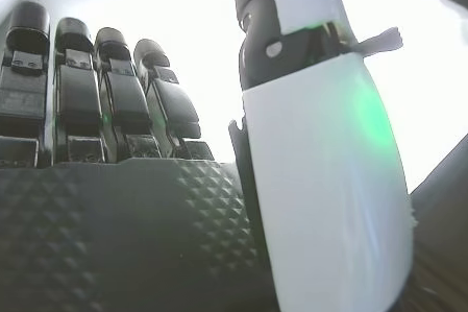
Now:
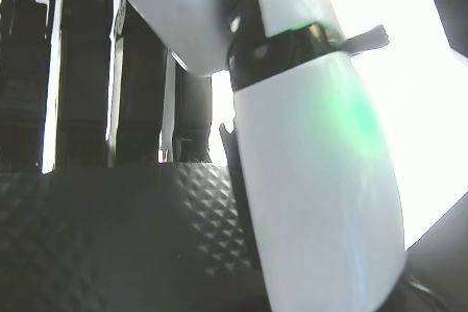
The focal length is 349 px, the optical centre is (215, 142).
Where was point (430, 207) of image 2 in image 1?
[430, 149]
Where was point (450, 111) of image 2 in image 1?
[440, 51]
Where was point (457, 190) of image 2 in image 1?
[454, 132]
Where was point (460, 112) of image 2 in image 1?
[449, 52]
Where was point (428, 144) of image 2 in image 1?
[422, 84]
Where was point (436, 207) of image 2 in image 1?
[435, 149]
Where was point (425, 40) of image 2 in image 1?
out of view
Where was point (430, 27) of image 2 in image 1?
out of view
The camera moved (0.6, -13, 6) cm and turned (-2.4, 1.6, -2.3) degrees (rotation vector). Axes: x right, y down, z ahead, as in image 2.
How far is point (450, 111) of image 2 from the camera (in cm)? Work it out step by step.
Match in image 1: (440, 51)
Lens distortion: too large to triangulate
Depth by eye ≈ 60.4 cm
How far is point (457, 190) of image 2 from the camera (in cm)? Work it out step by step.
Match in image 1: (454, 132)
Lens distortion: small
Corrected for the turn = (454, 132) rotated by (2.4, -1.6, 2.3) degrees = (441, 127)
Shift in y = 127 − 190 = -63 px
Pixels from centre = 127 − 142 = -15 px
Depth = (focal length × move down − pixels from centre × move ahead) ÷ shift = (349 × (-13) − (-15) × 6) ÷ (-63) = (-4537 − (-90)) ÷ (-63) = -4447 ÷ (-63) = 70.6 cm
